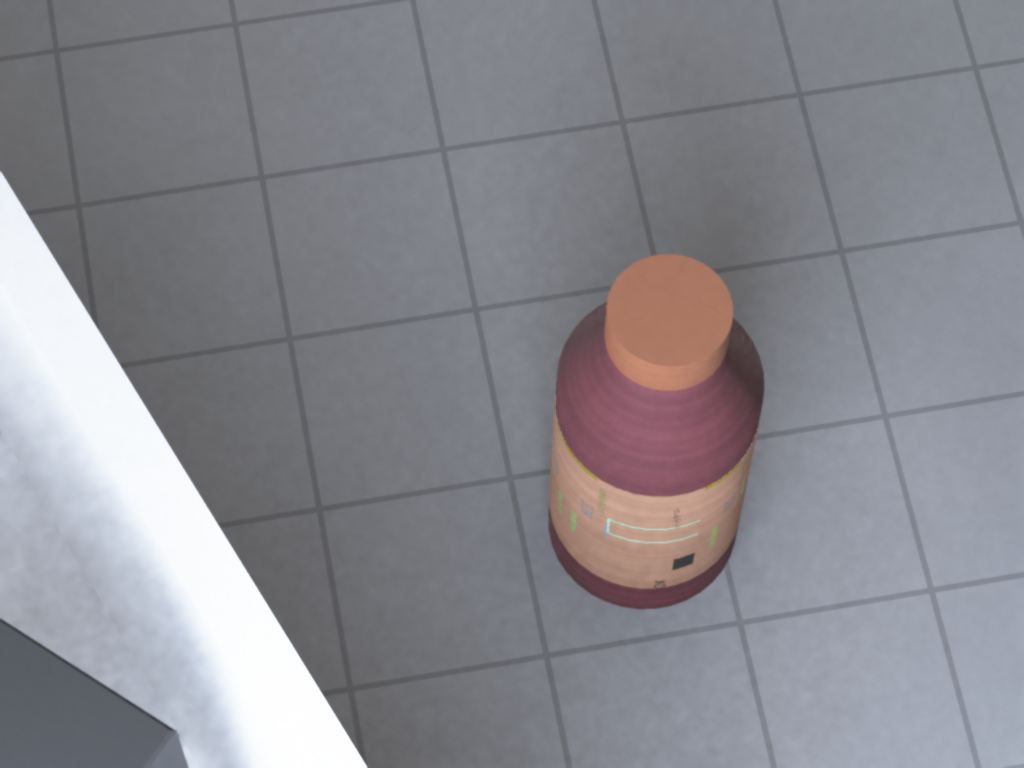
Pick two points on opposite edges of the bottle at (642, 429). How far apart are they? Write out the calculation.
Real size ≈ 5.0 cm
Edges: (554, 417), (754, 446)
Size in pixels = sqrt((754 - 554)^2 + (446 - 417)^2) = 202 px
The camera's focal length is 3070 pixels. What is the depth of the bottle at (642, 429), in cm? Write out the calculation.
Distance from the camera = focal length * real size / size in pixels = 3070 * 5.0 / 202 = 76.0 cm
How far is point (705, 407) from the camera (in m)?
0.740
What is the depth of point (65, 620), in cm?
82.1
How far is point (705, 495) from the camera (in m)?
0.766
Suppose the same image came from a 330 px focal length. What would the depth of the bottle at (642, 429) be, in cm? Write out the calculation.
Distance from the camera = focal length * real size / size in pixels = 330 * 5.0 / 202 = 8.2 cm
